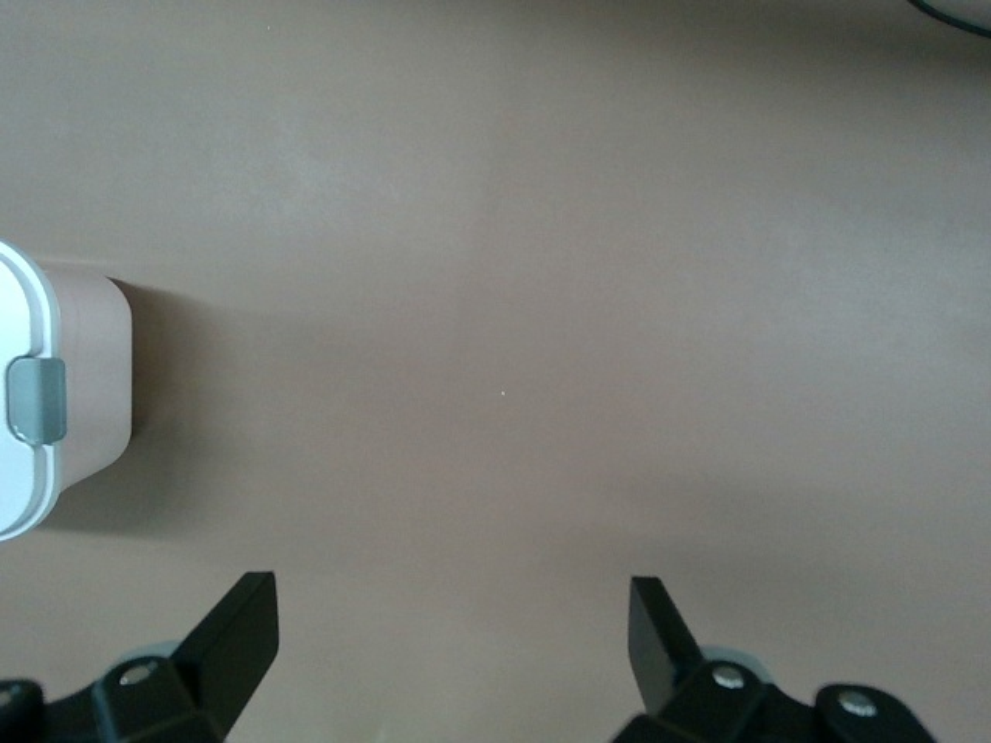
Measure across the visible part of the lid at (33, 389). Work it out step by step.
Physical size ≈ 19.3 cm
Edges: (33, 262), (33, 525)
Apparent size = 525 − 262 = 263 px
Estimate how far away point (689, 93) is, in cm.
54.3
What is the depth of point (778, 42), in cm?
53.4
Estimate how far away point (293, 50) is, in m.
0.55
